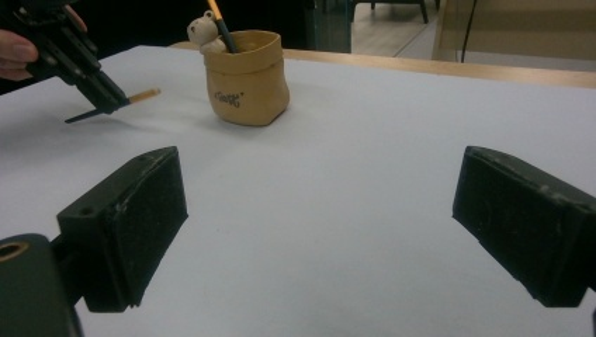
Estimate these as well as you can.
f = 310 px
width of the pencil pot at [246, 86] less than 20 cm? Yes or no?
Yes

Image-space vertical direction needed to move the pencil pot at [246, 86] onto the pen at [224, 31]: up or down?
Up

